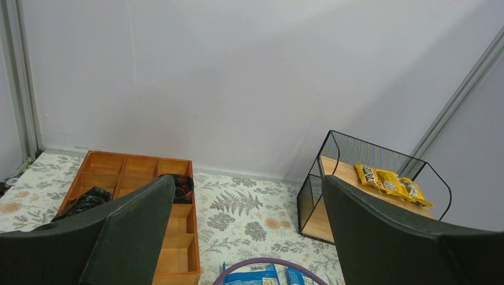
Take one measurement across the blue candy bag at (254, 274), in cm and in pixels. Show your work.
Actual size ≈ 10.2 cm
Endpoints: (229, 274), (277, 274)
Apparent size = 277 - 229 = 48 px
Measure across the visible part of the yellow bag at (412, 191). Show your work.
Actual size ≈ 9.3 cm
Endpoints: (402, 177), (423, 206)
Apparent size = sqrt((423 - 402)^2 + (206 - 177)^2) = 36 px
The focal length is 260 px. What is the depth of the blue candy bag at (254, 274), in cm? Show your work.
Depth = focal length * actual size / apparent size = 260 * 10.2 / 48 = 55.2 cm
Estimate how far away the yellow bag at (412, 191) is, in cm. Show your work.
Depth = focal length * actual size / apparent size = 260 * 9.3 / 36 = 67.2 cm
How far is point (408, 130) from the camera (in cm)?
87.2
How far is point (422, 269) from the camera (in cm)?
6.5
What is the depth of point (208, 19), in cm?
58.2
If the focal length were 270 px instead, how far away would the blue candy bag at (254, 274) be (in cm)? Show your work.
Depth = focal length * actual size / apparent size = 270 * 10.2 / 48 = 57.4 cm
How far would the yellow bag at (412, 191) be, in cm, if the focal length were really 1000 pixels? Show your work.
Depth = focal length * actual size / apparent size = 1000 * 9.3 / 36 = 258.3 cm
